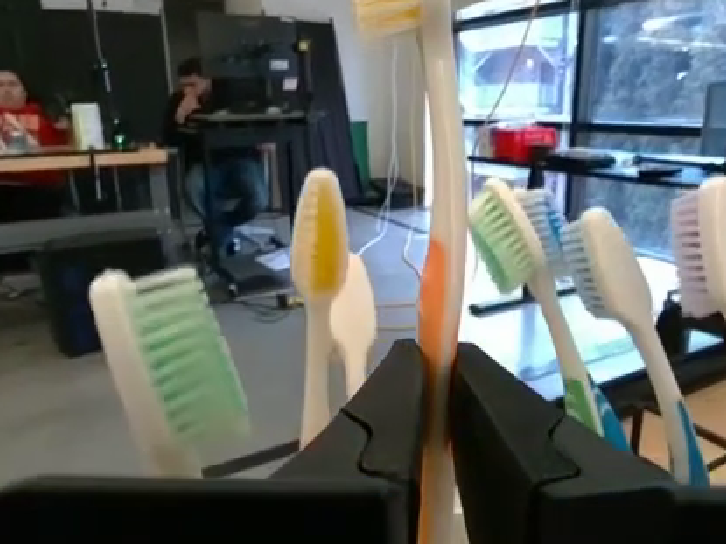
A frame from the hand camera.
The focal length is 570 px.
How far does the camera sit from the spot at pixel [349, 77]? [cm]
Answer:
511.1 cm
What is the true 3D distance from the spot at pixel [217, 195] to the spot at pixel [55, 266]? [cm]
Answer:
117.2 cm
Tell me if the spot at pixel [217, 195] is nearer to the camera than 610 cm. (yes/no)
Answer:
yes
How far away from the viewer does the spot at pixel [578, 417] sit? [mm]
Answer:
177 mm
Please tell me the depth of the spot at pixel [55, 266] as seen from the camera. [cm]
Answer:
237.1 cm
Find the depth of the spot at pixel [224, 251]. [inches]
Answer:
138.4 in
